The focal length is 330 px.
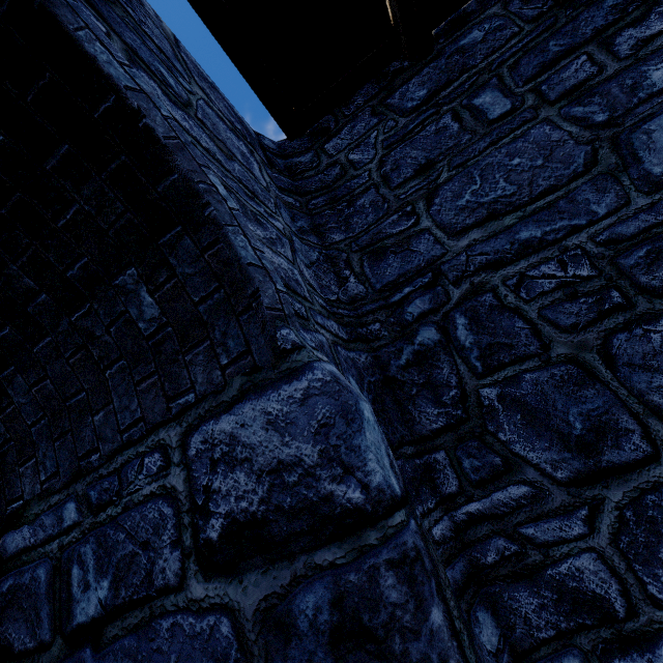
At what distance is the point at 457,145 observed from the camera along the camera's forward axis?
3033mm

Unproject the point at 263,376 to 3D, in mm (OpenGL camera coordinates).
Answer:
(-278, -185, -1360)

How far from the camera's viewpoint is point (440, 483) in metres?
2.34

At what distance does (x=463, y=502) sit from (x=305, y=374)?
172 cm

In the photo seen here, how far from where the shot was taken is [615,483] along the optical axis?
2.02 metres

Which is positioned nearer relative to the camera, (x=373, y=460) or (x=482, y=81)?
(x=373, y=460)

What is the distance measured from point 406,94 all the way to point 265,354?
343cm

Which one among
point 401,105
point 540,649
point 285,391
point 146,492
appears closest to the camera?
point 285,391

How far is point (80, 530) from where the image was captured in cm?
161

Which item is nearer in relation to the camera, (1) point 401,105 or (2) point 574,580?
(2) point 574,580

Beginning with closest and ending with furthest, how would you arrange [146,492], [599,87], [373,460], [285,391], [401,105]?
1. [373,460]
2. [285,391]
3. [146,492]
4. [599,87]
5. [401,105]

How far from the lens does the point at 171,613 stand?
1.28m

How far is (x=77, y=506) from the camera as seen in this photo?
5.45 ft

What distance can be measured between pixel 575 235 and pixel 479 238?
652 millimetres

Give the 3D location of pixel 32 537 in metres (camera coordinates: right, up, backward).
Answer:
(-1.58, -1.09, -1.75)

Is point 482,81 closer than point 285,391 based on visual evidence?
No

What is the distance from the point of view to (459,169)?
9.74 feet

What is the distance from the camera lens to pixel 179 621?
125cm

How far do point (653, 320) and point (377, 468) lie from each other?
220 centimetres

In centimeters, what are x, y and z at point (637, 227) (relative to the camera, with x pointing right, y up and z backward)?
(211, 72, -229)

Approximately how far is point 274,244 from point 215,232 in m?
0.85

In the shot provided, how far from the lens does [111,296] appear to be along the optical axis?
5.39 ft

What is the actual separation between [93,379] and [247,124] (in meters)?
3.10
